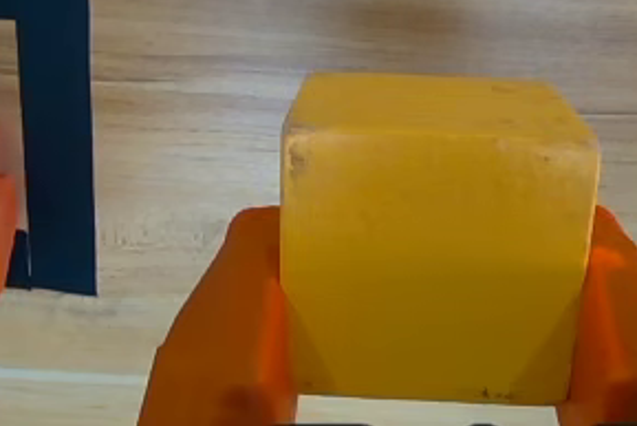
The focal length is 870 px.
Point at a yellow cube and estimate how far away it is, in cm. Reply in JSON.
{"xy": [437, 193], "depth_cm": 11.7}
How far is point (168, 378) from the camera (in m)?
0.105
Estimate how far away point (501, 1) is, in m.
0.235
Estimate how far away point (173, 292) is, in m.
0.264
